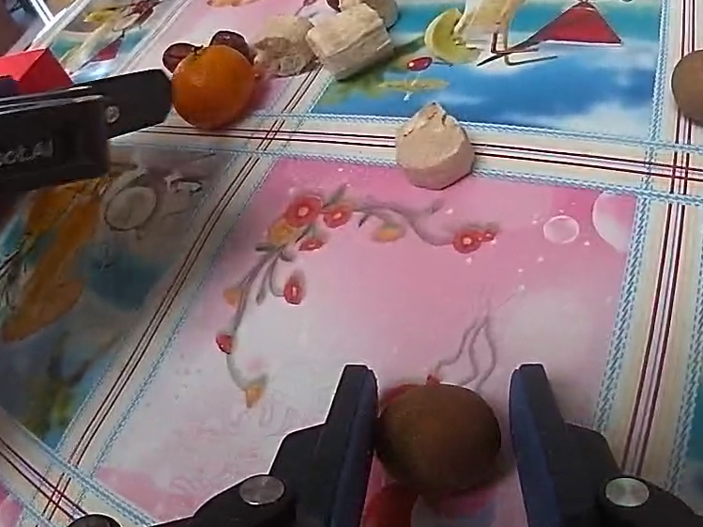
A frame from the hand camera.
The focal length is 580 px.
<question>Which one's nearer, the pale chunk or the brown kiwi? Format: JSON</question>
<answer>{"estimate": "brown kiwi"}</answer>
<question>How wide do my fingers need to spread to hold the pale chunk (centimeters)? Format: JSON</question>
<answer>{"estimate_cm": 2.2}</answer>
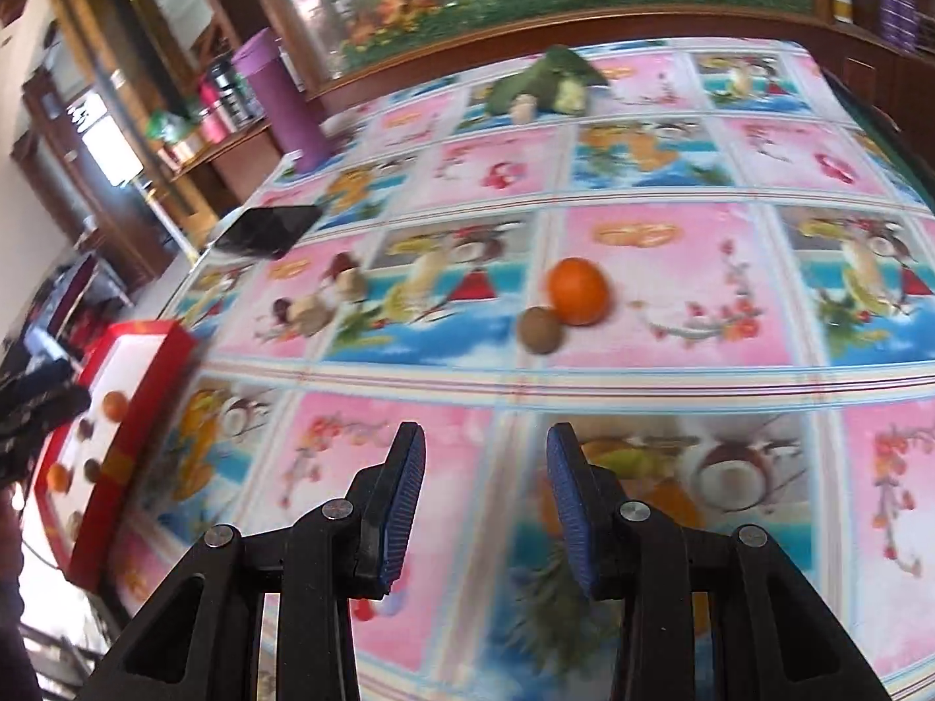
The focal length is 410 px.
<question>How wide do my fingers need to spread to hold the brown kiwi (centimeters)? Format: JSON</question>
<answer>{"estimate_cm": 2.2}</answer>
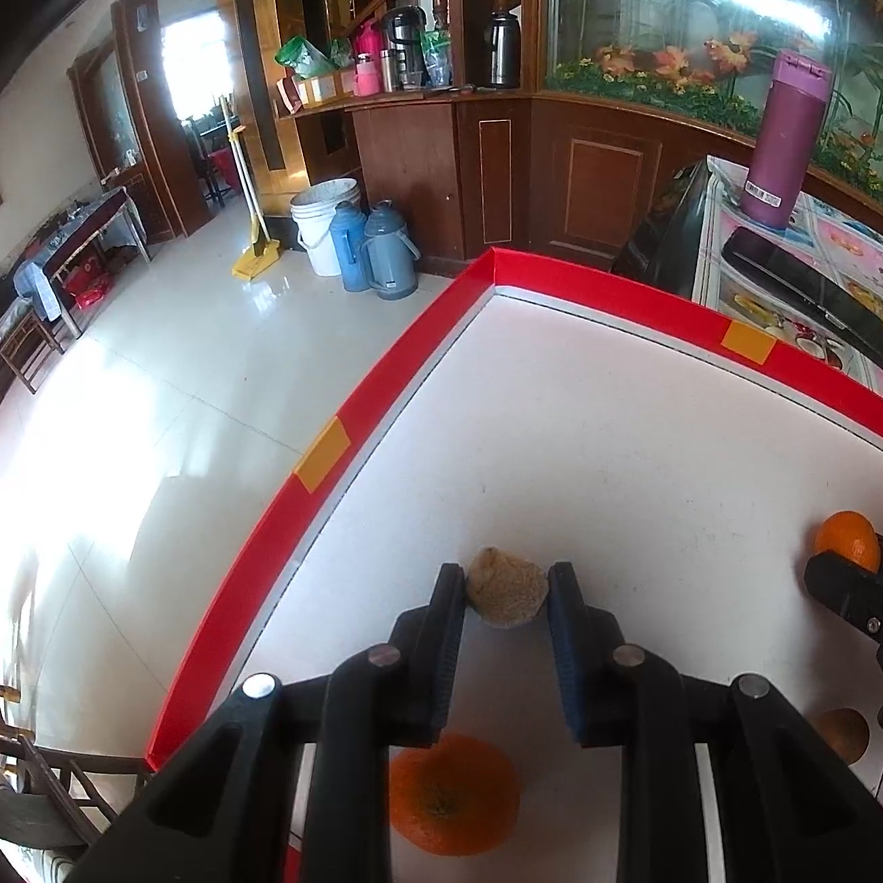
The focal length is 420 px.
<question>How wide do my fingers need to spread to hold the kiwi (centimeters)? Format: JSON</question>
<answer>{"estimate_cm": 2.4}</answer>
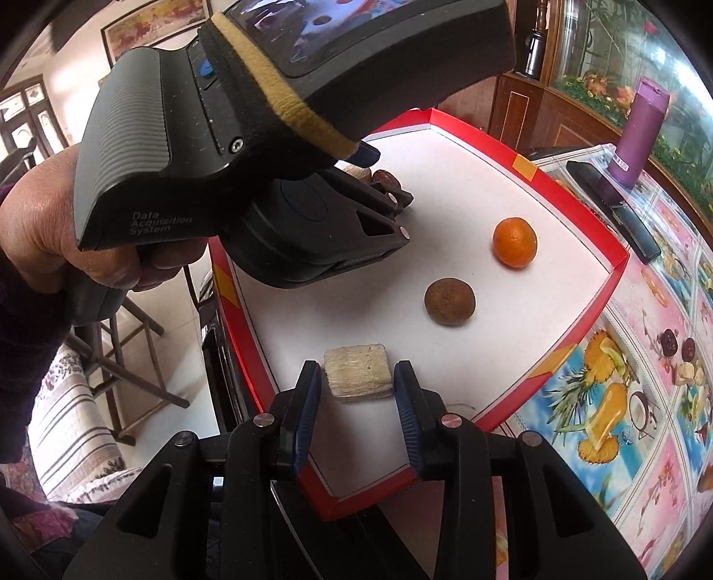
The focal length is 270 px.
<question>How wide do my fingers need to spread to hold the beige block (centimeters)? Format: JSON</question>
<answer>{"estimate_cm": 2.7}</answer>
